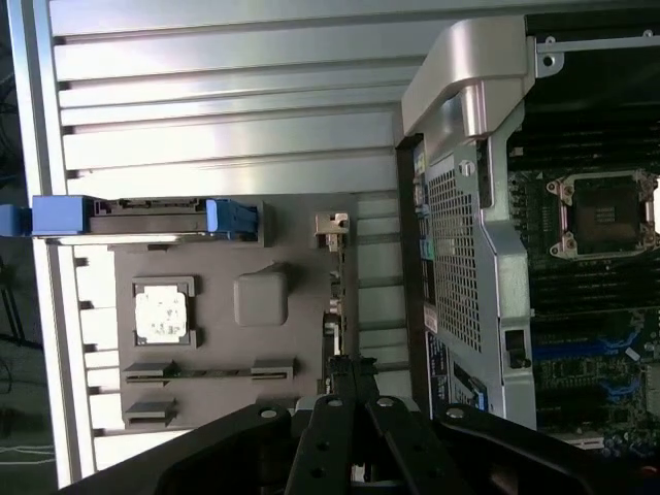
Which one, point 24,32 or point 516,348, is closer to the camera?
point 516,348

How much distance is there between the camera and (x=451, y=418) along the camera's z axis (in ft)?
0.333

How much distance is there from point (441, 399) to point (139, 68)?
0.404 m

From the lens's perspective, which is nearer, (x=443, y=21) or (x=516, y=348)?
(x=516, y=348)

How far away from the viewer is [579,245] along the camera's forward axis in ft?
1.160

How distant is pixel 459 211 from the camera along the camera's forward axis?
252mm

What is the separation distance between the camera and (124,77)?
36.6 centimetres

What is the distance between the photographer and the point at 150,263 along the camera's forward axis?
362mm

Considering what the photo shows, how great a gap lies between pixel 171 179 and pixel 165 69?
100 mm

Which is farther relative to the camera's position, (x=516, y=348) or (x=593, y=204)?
(x=593, y=204)

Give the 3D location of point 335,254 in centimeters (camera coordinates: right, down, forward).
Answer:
(0.6, 0.2, 36.7)

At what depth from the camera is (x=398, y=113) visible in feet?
1.129

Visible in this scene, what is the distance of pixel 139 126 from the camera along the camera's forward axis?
0.368m

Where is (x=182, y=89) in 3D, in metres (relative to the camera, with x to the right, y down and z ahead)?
(-0.133, -0.148, 0.366)

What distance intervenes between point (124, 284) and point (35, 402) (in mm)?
1212

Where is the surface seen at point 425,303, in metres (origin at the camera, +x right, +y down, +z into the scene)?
(0.084, 0.044, 0.352)

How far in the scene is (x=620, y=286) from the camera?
1.164 feet

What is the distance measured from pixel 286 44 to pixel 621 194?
325mm

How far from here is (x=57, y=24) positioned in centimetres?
36.5

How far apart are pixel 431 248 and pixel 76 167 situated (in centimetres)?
32.4

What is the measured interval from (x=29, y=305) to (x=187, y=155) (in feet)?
3.828
